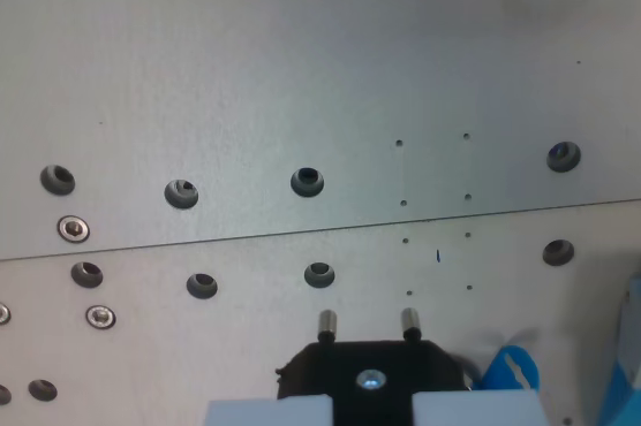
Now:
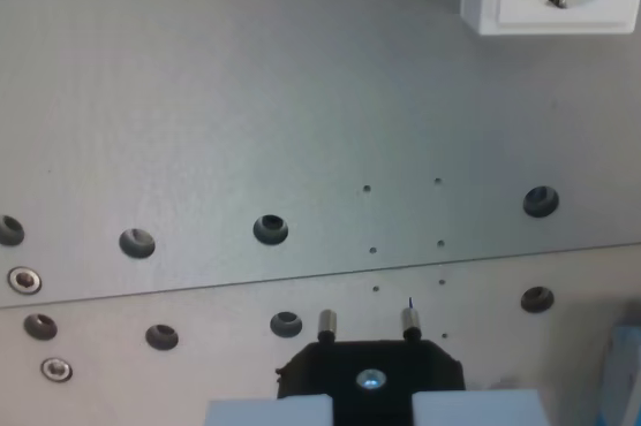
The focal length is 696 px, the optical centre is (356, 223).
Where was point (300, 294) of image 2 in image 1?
[333, 245]
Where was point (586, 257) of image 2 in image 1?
[605, 211]
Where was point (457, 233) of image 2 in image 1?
[483, 186]
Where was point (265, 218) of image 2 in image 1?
[302, 171]
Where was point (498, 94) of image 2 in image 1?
[526, 51]
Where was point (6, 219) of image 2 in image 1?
[57, 169]
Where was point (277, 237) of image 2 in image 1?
[313, 190]
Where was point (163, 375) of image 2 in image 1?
[201, 324]
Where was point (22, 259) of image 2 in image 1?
[72, 208]
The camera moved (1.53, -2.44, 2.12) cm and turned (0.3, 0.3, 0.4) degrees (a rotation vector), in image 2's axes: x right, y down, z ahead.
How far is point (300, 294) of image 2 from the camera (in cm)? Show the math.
Same point in image 1: (333, 245)
Lens distortion: small
With the camera's turn undone = (333, 245) rotated by (-0.3, -0.3, -0.4) degrees = (330, 249)
Disparity in y = 249 − 294 = -45 px
Pixels from centre = 249 − 223 = 26 px
Depth = (focal length × move down − pixels from centre × move ahead) ÷ disparity = (696 × (-2.44) − 26 × 2.12) ÷ (-45) = (-1698.24 − 55.12) ÷ (-45) = -1753.36 ÷ (-45) = 39.0 cm
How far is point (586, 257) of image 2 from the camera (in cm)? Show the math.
Same point in image 1: (605, 211)
Lens distortion: small
With the camera's turn undone = (605, 211) rotated by (-0.3, -0.3, -0.4) degrees = (601, 213)
Disparity in y = 213 − 257 = -44 px
Pixels from centre = 213 − 223 = -10 px
Depth = (focal length × move down − pixels from centre × move ahead) ÷ disparity = (696 × (-2.44) − (-10) × 2.12) ÷ (-44) = (-1698.24 − (-21.2)) ÷ (-44) = -1677.04 ÷ (-44) = 38.1 cm
